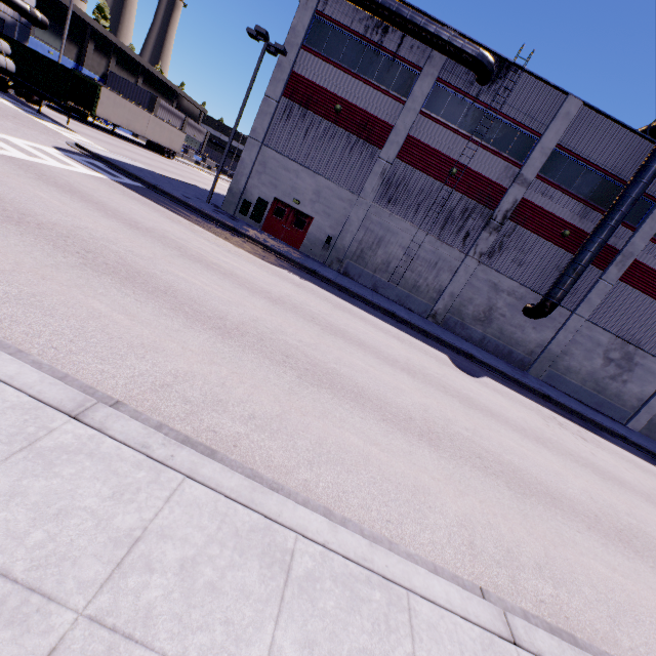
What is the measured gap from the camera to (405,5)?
18469 mm

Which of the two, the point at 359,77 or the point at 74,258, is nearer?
the point at 74,258

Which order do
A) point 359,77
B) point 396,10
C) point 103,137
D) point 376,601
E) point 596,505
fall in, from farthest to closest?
point 103,137
point 359,77
point 396,10
point 596,505
point 376,601

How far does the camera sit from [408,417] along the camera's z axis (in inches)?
301

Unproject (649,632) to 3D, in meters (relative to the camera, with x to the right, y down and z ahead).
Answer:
(4.84, 4.60, 4.95)

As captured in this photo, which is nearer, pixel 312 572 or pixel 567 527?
pixel 312 572

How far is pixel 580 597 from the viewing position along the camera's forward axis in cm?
492

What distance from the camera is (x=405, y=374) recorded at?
10.4m

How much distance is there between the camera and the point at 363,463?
5270 millimetres

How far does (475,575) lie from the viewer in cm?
430

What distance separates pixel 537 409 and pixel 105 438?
1712 cm

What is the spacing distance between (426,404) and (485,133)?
1833 centimetres

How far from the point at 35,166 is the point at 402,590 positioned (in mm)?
15666

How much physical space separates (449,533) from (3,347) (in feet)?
20.6

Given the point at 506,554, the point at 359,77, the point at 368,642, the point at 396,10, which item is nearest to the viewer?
the point at 368,642

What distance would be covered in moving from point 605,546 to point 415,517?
5.07 metres

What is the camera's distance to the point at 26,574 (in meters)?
2.10

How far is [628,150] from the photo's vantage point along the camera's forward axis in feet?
62.5

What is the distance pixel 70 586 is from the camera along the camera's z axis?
2.15 metres

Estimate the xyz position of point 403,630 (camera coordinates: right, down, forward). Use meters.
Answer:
(0.67, 2.71, 2.93)

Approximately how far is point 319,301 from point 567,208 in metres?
17.6

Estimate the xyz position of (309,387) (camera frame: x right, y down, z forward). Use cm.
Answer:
(-38, 121, 663)

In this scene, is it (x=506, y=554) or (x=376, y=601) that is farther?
(x=506, y=554)
